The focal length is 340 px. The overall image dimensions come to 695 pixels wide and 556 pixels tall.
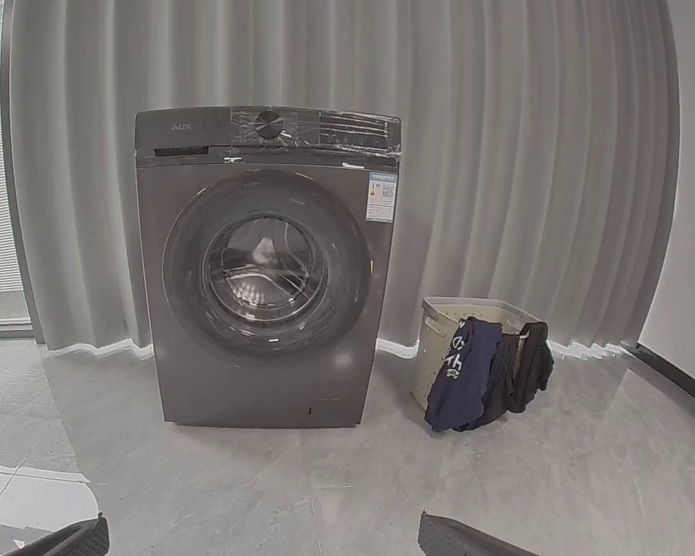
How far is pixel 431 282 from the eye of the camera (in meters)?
1.506

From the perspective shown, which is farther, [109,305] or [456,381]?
[109,305]

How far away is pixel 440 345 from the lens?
41.07 inches

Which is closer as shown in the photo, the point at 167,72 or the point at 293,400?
the point at 293,400

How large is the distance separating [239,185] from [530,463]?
112.1cm

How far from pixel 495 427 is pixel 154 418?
1.132 meters

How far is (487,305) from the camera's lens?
1273 mm

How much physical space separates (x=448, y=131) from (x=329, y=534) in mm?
1419

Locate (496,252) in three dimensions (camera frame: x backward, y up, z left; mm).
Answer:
(-1576, 135, -687)

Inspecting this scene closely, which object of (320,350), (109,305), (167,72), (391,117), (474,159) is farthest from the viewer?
(474,159)

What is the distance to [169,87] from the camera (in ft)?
3.399

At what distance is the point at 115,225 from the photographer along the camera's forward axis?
3.630ft

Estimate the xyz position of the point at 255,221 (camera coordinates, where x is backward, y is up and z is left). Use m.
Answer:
(-0.753, 0.132, 0.202)

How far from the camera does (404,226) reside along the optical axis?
1.492 m

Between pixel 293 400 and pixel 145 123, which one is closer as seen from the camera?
pixel 145 123

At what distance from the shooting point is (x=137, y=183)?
65.7 centimetres

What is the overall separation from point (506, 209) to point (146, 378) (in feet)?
5.480

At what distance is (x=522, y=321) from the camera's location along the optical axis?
1.182 m

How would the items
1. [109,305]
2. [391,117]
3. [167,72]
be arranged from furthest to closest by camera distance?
[109,305] > [167,72] > [391,117]

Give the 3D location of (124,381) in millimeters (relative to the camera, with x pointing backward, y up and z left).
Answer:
(-1006, -357, 806)

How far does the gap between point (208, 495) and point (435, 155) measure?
4.662 feet

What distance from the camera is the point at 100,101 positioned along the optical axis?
995 millimetres

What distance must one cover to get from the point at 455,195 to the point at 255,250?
1038mm
